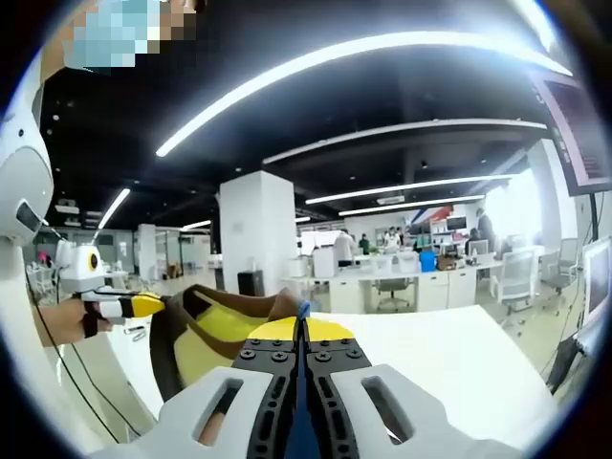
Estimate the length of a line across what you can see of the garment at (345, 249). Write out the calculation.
Physical size ≈ 62.1 cm
Opposite edges: (345, 232), (345, 260)
Size in the image = 260 - 232 = 28 px
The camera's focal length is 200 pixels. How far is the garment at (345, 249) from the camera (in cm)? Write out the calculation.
Depth = focal length * physical size / size in the image = 200 * 62.1 / 28 = 443.6 cm
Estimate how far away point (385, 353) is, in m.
0.665
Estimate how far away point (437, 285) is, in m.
1.955
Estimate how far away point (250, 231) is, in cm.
327.8
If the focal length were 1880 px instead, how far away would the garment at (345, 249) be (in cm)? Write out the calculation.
Depth = focal length * physical size / size in the image = 1880 * 62.1 / 28 = 4169.6 cm
